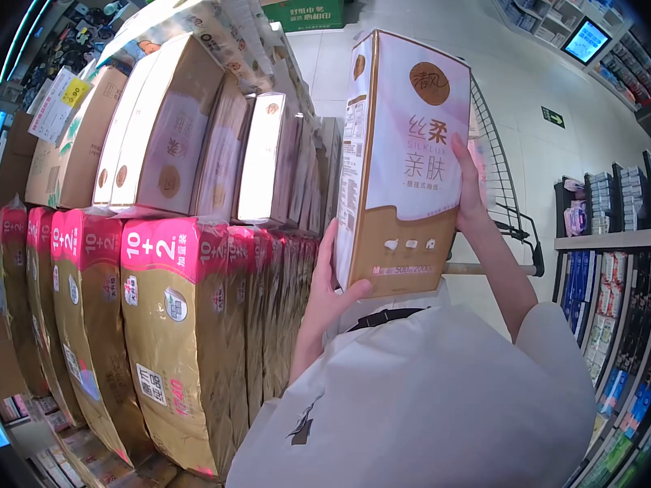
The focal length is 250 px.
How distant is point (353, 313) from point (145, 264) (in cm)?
39.4

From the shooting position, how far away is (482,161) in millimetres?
731

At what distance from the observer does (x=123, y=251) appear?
0.354 m

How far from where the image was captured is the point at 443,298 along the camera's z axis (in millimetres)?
452

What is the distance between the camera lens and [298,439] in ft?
0.731

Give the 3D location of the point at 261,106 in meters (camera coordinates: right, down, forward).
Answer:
(-0.171, -0.372, 0.588)

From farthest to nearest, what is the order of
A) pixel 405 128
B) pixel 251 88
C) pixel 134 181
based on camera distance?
1. pixel 251 88
2. pixel 134 181
3. pixel 405 128

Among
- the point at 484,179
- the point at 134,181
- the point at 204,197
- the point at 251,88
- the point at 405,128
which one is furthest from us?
the point at 484,179

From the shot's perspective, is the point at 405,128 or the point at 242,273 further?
the point at 242,273

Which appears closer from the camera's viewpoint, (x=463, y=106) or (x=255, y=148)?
(x=463, y=106)

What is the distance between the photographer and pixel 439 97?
0.245 meters

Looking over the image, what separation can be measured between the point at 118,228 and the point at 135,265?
0.083 meters

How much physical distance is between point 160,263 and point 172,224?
6.6 centimetres

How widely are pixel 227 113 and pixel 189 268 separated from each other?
0.378 m

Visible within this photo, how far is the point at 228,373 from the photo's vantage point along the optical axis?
43.1cm

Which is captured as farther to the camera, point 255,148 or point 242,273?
point 255,148

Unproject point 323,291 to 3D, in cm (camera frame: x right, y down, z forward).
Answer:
(-0.3, 6.5, 33.9)

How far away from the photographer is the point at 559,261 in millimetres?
1171

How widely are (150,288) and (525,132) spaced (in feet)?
7.316

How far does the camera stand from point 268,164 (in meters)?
0.577

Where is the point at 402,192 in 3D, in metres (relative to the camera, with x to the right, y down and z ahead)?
(0.090, -0.060, 0.280)

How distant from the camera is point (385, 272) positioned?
32.2 cm

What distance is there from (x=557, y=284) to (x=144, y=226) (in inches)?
83.98
